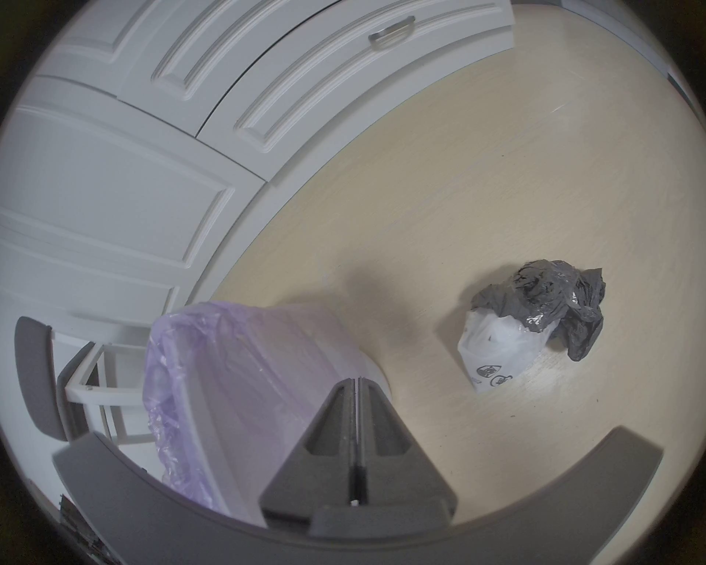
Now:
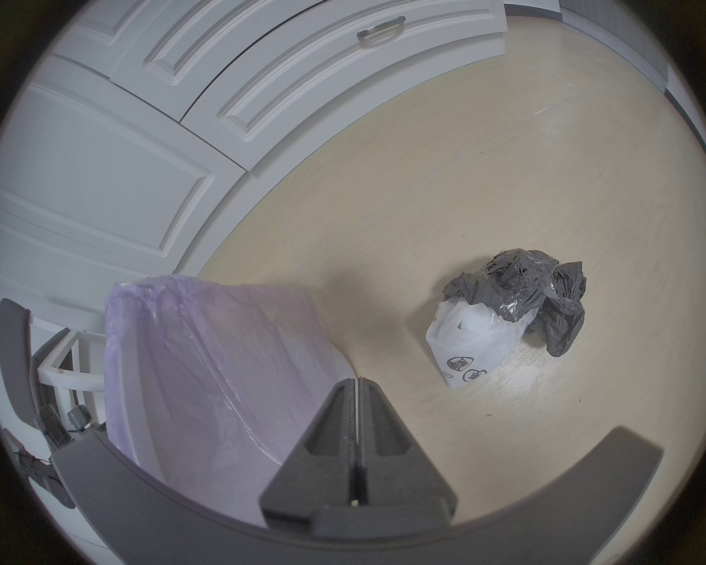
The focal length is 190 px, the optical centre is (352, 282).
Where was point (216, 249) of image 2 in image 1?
[238, 258]
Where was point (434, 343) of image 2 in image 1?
[464, 353]
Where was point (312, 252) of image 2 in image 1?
[338, 262]
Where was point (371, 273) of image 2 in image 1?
[399, 282]
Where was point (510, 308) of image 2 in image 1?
[536, 320]
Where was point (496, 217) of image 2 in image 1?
[519, 224]
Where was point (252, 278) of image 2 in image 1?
[278, 287]
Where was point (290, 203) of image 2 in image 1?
[311, 212]
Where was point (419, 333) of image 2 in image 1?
[448, 341]
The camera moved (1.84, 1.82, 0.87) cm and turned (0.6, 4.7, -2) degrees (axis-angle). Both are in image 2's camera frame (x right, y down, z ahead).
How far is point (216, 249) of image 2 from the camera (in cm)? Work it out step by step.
Same point in image 1: (238, 258)
Lens distortion: too large to triangulate
Depth by eye ≈ 50.3 cm
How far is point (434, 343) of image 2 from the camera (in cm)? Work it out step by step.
Same point in image 1: (464, 353)
Lens distortion: too large to triangulate
Depth by eye ≈ 15.5 cm
